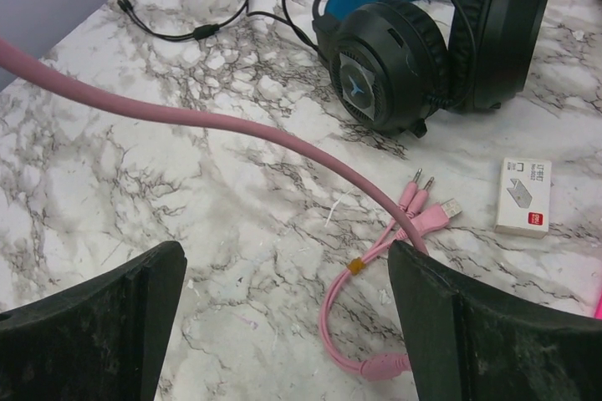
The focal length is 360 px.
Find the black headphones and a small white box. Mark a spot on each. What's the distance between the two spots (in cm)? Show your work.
Black headphones: at (400, 77), depth ≈ 24.4 cm
Small white box: at (525, 177), depth ≈ 25.4 cm
Offset in the image plane ≈ 11.3 cm
Depth offset = 25.4 − 24.4 = 1.0 cm
Straight-line distance = √(offset in the image plane² + depth offset²) = √(11.3² + 1.0²) = 11.3 cm
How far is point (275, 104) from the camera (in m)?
0.372
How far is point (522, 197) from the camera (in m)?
0.248
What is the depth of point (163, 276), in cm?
12.8
